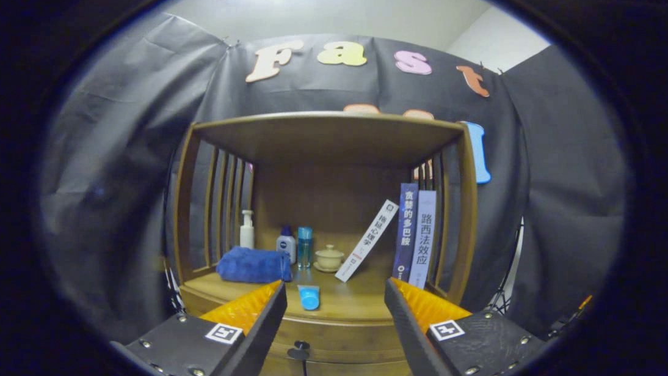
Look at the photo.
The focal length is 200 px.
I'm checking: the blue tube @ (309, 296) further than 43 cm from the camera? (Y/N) N
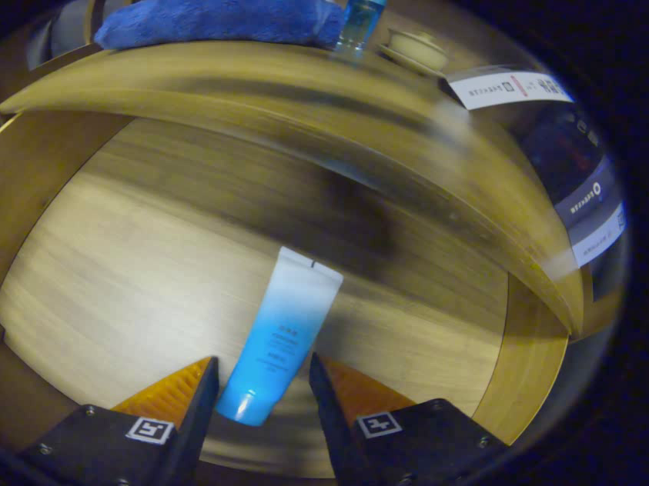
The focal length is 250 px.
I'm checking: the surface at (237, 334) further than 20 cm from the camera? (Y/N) N
